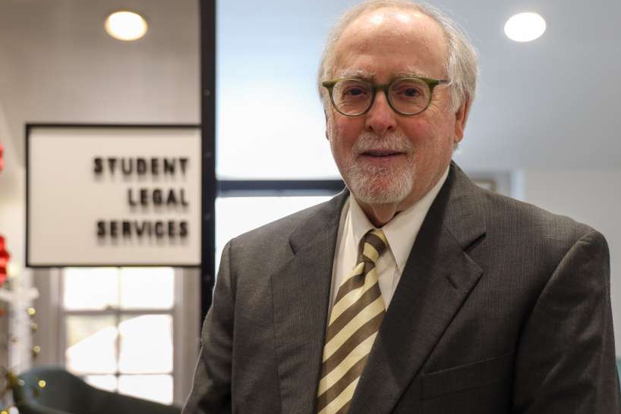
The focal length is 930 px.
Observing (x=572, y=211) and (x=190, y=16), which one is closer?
(x=190, y=16)

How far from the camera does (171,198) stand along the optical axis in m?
2.46

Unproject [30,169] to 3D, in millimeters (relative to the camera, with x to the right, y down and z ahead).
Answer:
(-741, -100, 2476)

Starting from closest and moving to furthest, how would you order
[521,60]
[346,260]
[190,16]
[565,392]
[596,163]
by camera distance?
[565,392] → [346,260] → [190,16] → [521,60] → [596,163]

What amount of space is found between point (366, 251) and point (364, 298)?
0.23 ft

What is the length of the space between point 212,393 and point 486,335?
415mm

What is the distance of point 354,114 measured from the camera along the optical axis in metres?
1.29

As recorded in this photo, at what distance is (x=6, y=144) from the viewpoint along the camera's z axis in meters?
2.49

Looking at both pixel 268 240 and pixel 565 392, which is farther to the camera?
pixel 268 240

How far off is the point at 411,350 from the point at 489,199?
257 mm

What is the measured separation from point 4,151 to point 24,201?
0.15 meters

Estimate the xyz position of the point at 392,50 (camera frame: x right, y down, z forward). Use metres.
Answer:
(0.11, -0.22, 1.28)

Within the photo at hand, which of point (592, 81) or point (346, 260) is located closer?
point (346, 260)

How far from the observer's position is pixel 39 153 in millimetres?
2474

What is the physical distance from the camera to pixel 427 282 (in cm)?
127

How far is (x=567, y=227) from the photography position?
123 cm

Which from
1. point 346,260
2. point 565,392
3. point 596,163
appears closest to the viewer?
point 565,392

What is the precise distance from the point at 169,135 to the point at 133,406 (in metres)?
0.74

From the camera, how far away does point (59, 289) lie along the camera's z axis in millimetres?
2403

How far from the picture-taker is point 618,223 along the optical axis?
5.70m

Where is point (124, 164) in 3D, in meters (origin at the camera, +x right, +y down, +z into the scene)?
(-0.49, -0.11, 2.47)

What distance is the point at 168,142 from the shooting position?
2465 mm

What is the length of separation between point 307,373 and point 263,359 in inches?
3.0
